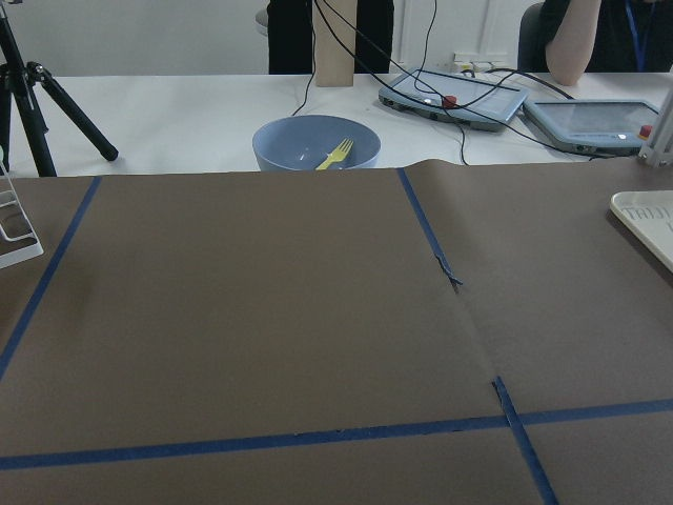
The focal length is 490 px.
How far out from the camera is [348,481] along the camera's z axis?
33.1 cm

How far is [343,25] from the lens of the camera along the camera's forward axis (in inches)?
43.26

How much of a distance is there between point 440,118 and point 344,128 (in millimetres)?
318

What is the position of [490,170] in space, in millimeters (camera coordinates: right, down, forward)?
(212, -117, 676)

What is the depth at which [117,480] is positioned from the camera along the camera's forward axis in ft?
1.068

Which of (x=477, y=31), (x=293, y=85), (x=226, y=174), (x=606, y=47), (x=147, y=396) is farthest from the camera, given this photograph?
(x=477, y=31)

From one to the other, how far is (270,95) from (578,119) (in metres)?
0.673

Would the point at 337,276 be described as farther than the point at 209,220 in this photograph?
No

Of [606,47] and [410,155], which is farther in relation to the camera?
[606,47]

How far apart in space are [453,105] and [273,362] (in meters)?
0.800

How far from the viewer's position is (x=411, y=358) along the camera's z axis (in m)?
0.416

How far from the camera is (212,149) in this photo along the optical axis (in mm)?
916

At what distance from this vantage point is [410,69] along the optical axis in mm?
1217

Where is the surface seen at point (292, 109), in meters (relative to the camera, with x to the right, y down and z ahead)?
(-0.097, -0.318, 1.071)

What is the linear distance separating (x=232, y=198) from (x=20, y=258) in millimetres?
231

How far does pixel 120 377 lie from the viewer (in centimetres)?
39.0

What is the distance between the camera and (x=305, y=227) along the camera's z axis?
55.6 centimetres

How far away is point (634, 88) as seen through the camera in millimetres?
1257

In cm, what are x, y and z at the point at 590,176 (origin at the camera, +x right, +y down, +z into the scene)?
(35.1, -11.0, 67.7)

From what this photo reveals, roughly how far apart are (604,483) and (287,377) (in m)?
0.239

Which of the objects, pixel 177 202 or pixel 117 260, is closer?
pixel 117 260

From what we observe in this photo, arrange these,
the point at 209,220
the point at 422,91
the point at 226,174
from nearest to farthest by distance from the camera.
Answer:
the point at 209,220, the point at 226,174, the point at 422,91
